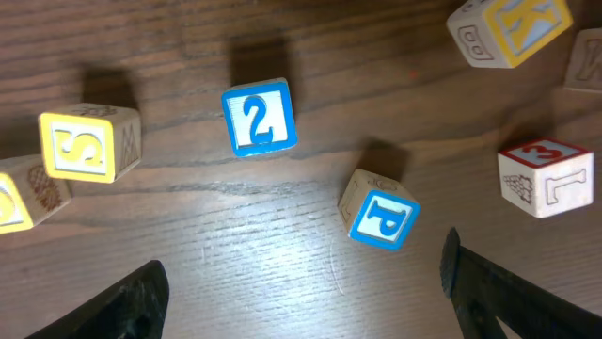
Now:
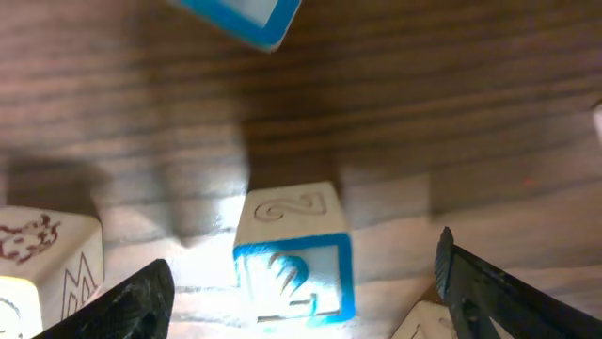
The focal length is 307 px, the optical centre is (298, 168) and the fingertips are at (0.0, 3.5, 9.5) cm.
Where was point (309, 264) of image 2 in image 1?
[266, 103]
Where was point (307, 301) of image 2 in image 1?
[267, 133]
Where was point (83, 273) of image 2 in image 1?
[131, 140]
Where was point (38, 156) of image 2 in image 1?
[101, 67]
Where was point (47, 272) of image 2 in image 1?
[116, 122]
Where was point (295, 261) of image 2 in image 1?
[258, 101]
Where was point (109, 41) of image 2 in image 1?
out of view
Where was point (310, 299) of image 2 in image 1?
[269, 131]
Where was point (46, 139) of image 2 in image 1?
[107, 56]
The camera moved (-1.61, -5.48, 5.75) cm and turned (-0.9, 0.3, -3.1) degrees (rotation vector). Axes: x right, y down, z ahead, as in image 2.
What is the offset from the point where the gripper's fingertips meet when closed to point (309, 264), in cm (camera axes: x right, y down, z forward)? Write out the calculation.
In image 1: (266, 103)
Lens distortion: small
Without the rotation = (266, 103) rotated by (0.9, -0.3, 3.1) degrees = (268, 96)
Shift in y = 96 − 264 = -168 px
Pixels from centre = 96 − 168 = -72 px
Depth = (focal length × move down − pixels from centre × move ahead) / shift = (307 × (-5.48) − (-72) × 5.75) / (-168) = (-1682.36 − (-414)) / (-168) = -1268.36 / (-168) = 7.5 cm
Right of the camera = (x − centre x) × depth / focal length = (309 − 298) × 7.5 / 307 = 0.3 cm
Down from the camera = (y − centre y) × depth / focal length = (264 − 168) × 7.5 / 307 = 2.3 cm
From the fingertips = (right, down, depth) − fingertips = (0.3, 2.3, 7.5) − (0.0, 3.5, 9.5) = (0.3, -1.2, -2.0) cm
Between the fingers? no
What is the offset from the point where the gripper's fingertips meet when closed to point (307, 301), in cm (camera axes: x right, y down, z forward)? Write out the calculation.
In image 1: (267, 133)
Lens distortion: small
Without the rotation = (267, 133) rotated by (0.9, -0.3, 3.1) degrees = (267, 126)
Shift in y = 126 − 301 = -175 px
Pixels from centre = 126 − 168 = -42 px
Depth = (focal length × move down − pixels from centre × move ahead) / shift = (307 × (-5.48) − (-42) × 5.75) / (-175) = (-1682.36 − (-241.5)) / (-175) = -1440.86 / (-175) = 8.2 cm
Right of the camera = (x − centre x) × depth / focal length = (307 − 298) × 8.2 / 307 = 0.2 cm
Down from the camera = (y − centre y) × depth / focal length = (301 − 168) × 8.2 / 307 = 3.6 cm
From the fingertips = (right, down, depth) − fingertips = (0.2, 3.6, 8.2) − (0.0, 3.5, 9.5) = (0.2, 0.1, -1.3) cm
Between the fingers? yes
